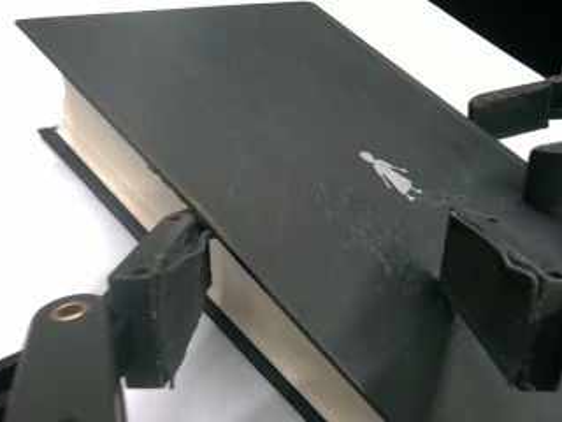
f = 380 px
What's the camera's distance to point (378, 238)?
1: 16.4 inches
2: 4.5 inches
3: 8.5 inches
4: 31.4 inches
2: 4.5 inches
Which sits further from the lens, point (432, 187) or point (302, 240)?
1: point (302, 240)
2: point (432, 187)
2: point (432, 187)
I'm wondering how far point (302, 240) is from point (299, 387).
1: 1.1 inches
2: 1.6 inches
2: 1.6 inches
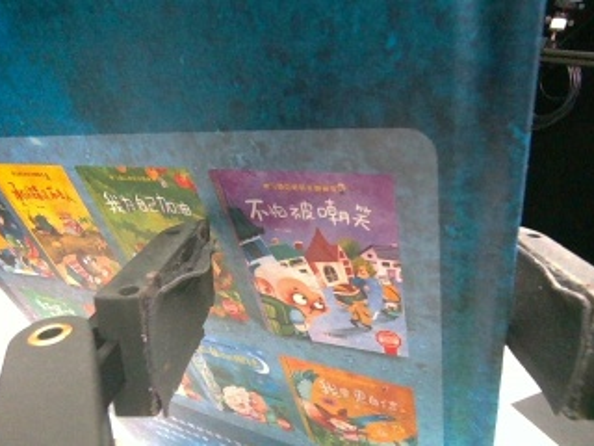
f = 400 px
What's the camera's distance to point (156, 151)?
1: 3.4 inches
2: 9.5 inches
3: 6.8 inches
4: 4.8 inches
1: 3.4 inches
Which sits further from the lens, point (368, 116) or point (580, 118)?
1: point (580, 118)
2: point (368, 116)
1: point (580, 118)
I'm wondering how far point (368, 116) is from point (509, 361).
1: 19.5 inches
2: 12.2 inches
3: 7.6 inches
1: 19.5 inches
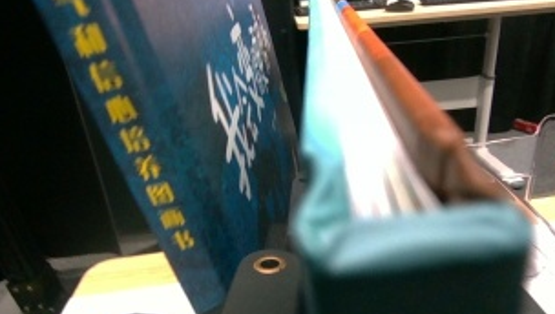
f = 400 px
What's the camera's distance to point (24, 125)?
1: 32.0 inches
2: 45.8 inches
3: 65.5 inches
2: 45.8 inches
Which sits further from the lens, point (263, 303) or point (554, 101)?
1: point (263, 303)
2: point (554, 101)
2: point (554, 101)
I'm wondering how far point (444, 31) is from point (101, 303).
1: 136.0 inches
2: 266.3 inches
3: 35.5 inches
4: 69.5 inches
4: 69.5 inches
